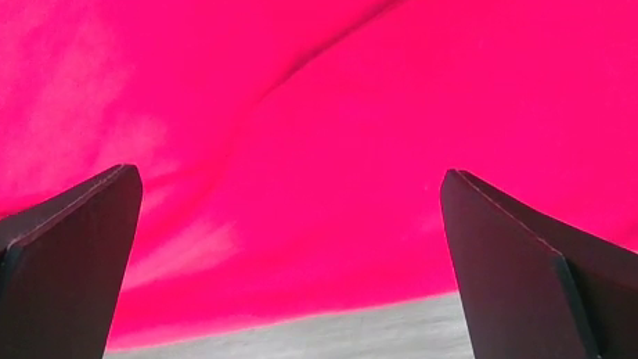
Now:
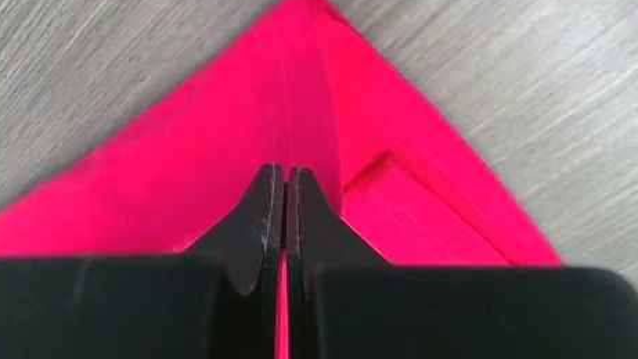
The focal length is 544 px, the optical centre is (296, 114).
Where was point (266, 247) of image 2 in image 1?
on the gripper
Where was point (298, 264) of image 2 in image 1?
on the gripper
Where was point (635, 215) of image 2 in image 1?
out of view
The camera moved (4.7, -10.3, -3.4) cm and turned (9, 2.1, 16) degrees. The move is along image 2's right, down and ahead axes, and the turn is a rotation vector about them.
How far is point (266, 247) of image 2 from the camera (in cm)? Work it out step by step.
Match in image 1: it moves with the camera, so can't triangulate
Estimated depth ≈ 8.8 cm
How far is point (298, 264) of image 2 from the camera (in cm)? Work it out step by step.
Match in image 1: it moves with the camera, so can't triangulate
Estimated depth ≈ 8.1 cm
